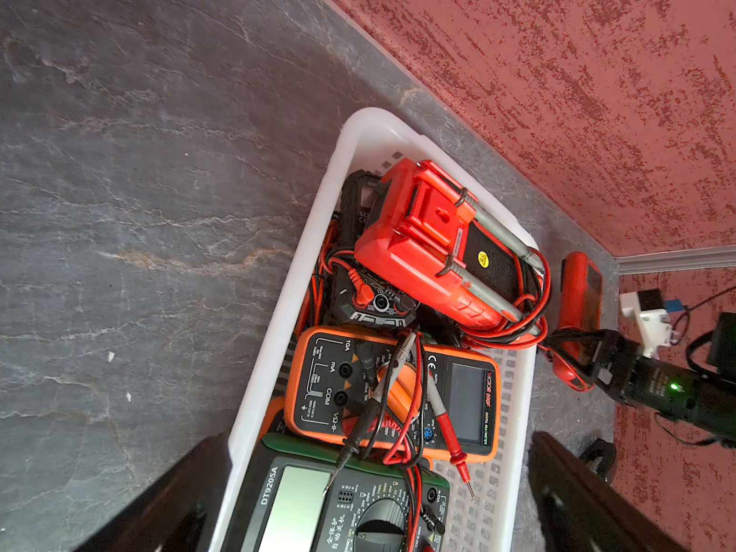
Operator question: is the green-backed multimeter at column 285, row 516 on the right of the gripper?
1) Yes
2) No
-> 2
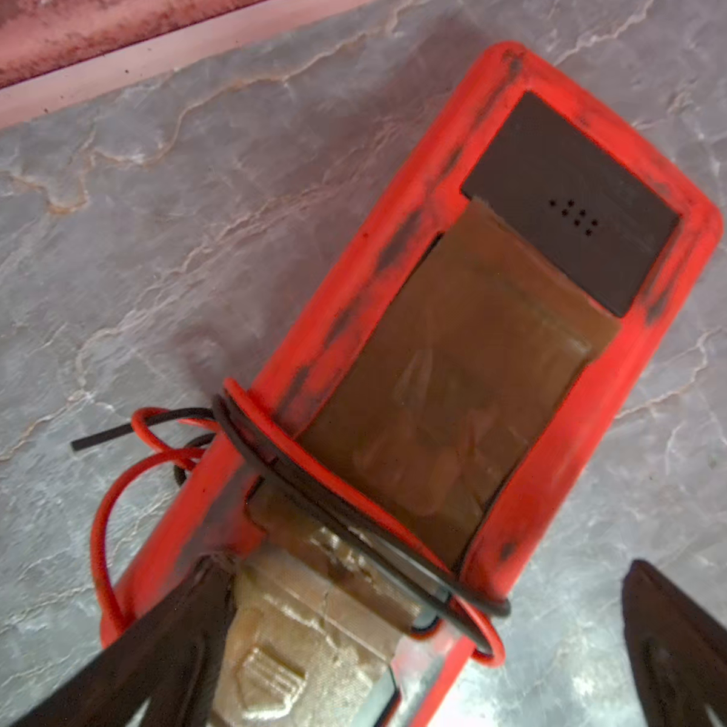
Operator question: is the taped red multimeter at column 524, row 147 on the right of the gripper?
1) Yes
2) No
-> 1
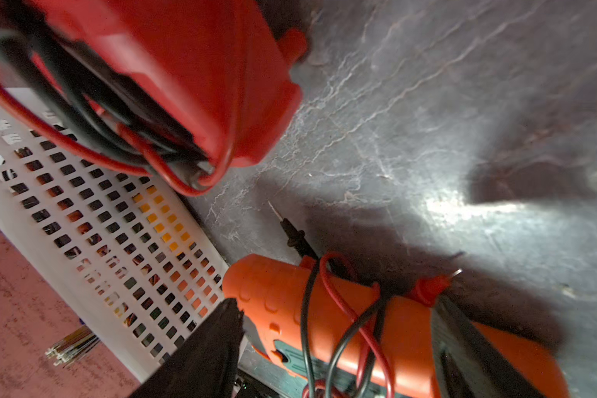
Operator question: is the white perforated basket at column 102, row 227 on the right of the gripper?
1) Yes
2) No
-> 2
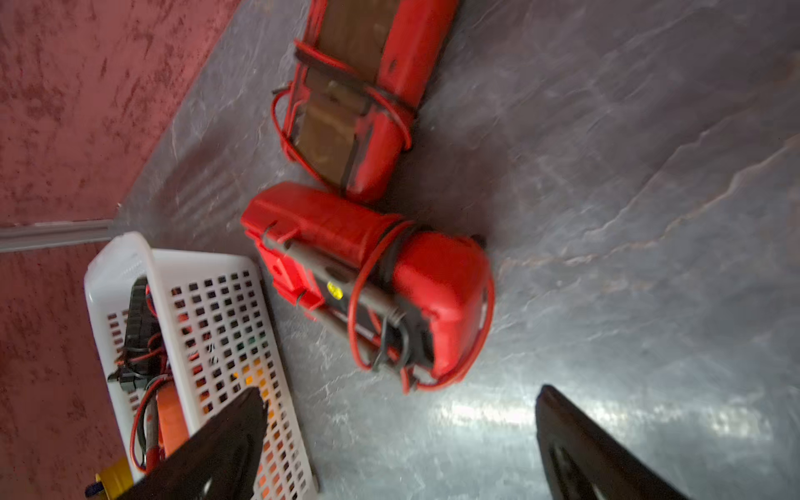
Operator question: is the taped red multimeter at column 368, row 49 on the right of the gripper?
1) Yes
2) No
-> 2
